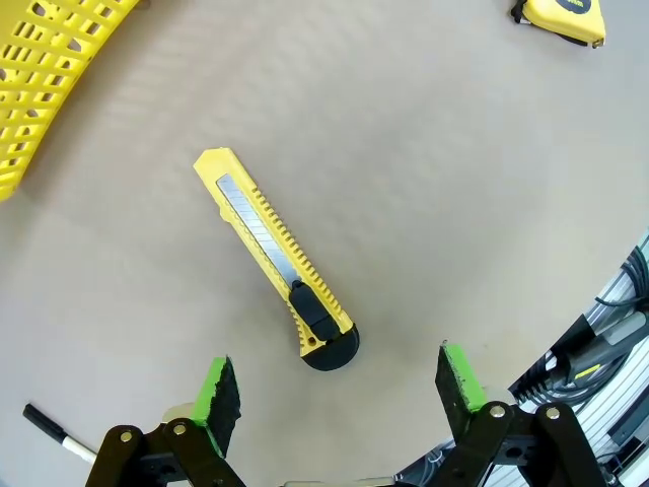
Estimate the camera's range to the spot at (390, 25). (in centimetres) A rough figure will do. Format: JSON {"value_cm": 18}
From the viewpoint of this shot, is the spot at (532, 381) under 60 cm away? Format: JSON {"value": true}
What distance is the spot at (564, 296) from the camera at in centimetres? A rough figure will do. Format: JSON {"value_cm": 21}
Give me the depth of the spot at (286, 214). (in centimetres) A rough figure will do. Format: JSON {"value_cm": 20}
